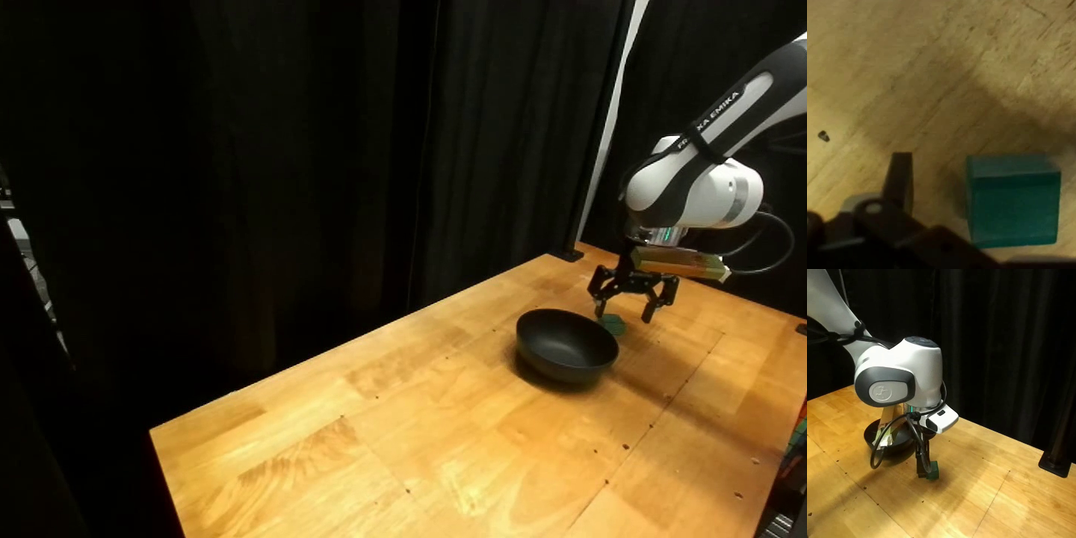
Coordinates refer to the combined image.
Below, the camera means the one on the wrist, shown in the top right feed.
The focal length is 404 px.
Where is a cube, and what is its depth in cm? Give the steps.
Pixel: (1014, 207)
Endpoints: (966, 202), (1059, 199)
Size in the image = sqrt((1059 - 966)**2 + (202 - 199)**2) = 93 px
Real size ~ 4.0 cm
Distance = focal length * real size / size in the image = 404 * 4.0 / 93 = 17.4 cm
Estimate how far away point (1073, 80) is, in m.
0.192
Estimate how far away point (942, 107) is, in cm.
19.3
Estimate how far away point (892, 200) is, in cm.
12.2
